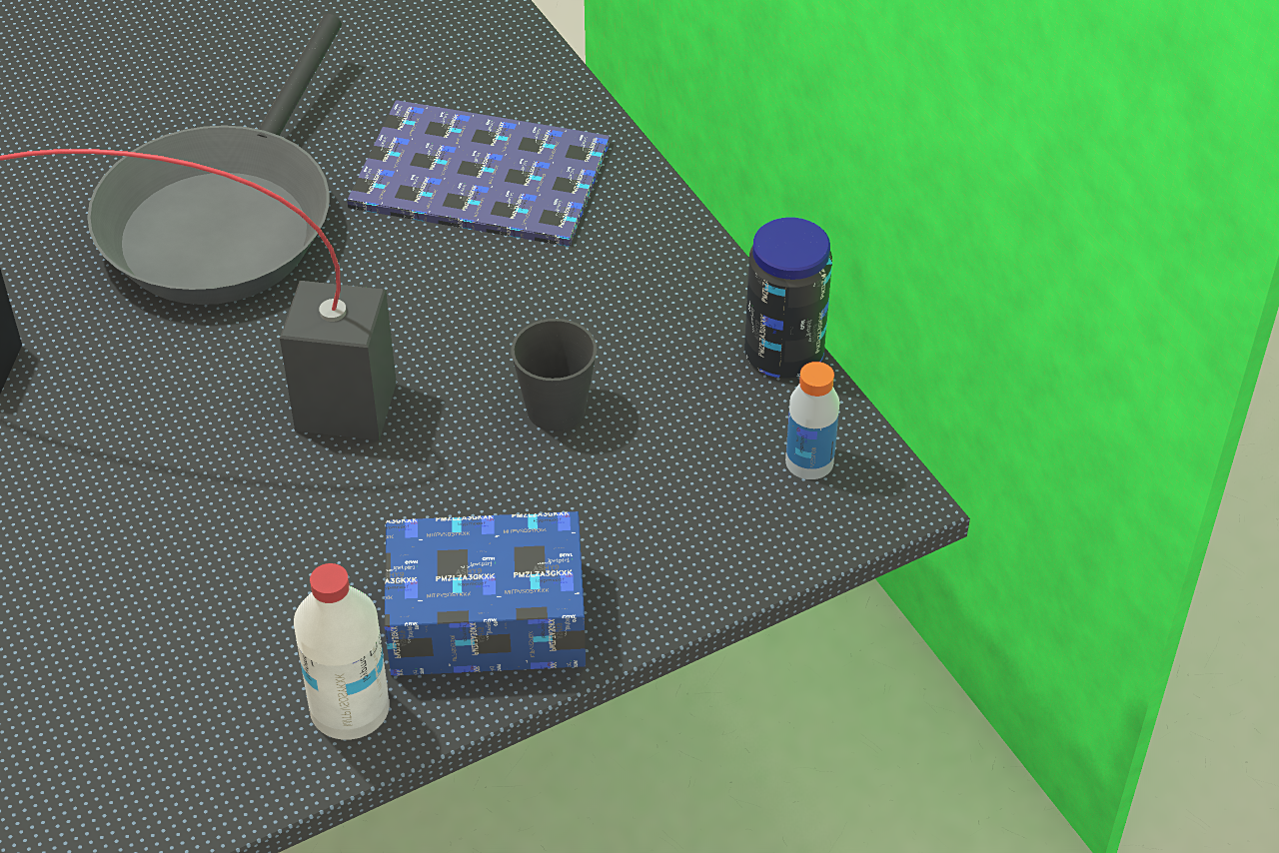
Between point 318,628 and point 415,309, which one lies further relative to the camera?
point 415,309

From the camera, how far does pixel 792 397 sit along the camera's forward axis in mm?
2077

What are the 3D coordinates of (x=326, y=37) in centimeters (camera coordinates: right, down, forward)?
(-33.2, -41.3, 244.7)

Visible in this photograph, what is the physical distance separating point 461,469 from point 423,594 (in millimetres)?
214

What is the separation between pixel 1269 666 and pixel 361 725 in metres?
1.511

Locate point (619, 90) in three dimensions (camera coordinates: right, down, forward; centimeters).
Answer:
(-2.9, -47.6, 326.8)

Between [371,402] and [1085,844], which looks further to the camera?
[1085,844]

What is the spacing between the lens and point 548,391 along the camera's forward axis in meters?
2.111

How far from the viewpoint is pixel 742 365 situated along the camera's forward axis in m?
2.224

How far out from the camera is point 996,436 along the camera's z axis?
8.666ft

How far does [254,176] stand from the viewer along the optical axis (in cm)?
239.5

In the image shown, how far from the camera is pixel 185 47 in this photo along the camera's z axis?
2.541 metres

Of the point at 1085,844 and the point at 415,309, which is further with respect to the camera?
the point at 1085,844

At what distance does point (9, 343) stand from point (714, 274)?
2.258ft

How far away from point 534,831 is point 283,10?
1.033m

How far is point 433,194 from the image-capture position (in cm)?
236.7

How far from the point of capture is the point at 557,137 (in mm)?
2426
